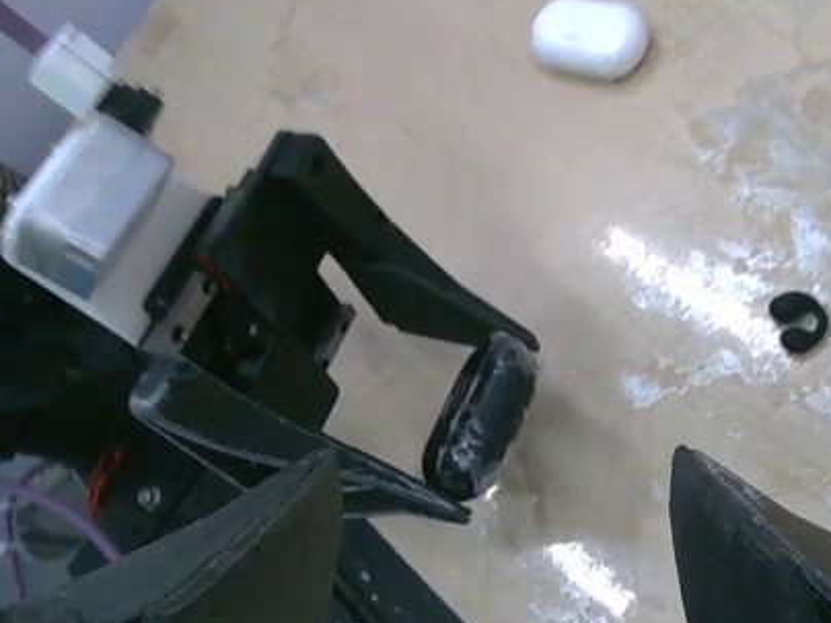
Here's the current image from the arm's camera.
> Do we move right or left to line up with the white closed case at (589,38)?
Right!
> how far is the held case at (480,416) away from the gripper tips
Around 14.4cm to the held case at (480,416).
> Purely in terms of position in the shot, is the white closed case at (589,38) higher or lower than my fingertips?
In the shot, the white closed case at (589,38) appears higher than the fingertips.
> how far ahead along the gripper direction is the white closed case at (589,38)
31.3cm or so.
